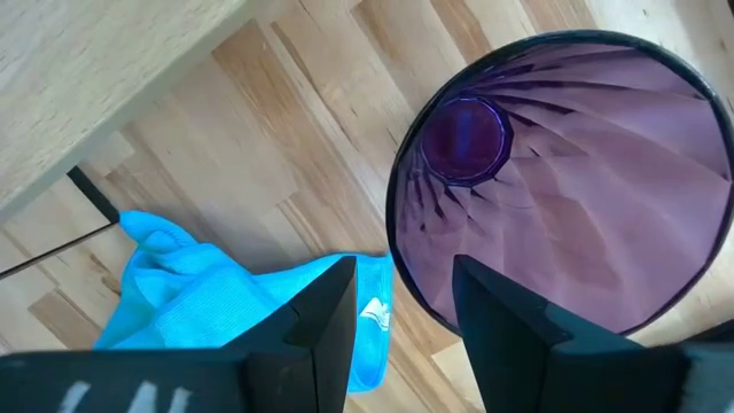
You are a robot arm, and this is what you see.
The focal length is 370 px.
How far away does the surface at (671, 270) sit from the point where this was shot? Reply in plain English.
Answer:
The range from the camera to the surface at (671, 270) is 10.2cm.
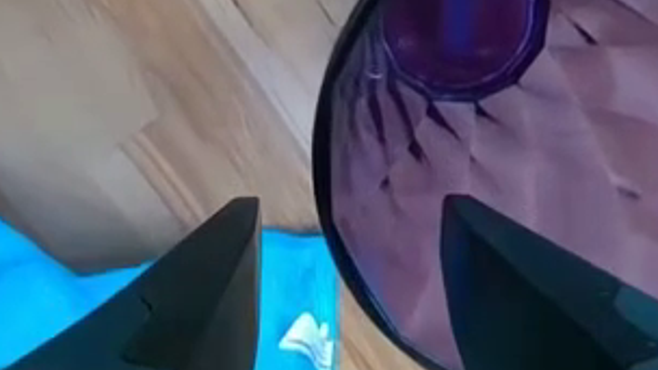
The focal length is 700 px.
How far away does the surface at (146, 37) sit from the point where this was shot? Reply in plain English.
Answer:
The range from the camera to the surface at (146, 37) is 25.8cm.
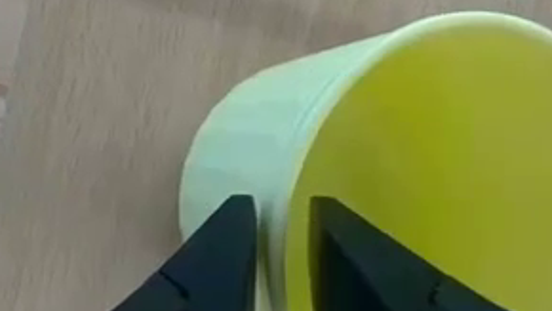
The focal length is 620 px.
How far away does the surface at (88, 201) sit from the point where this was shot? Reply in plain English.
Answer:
The range from the camera to the surface at (88, 201) is 18.0cm.
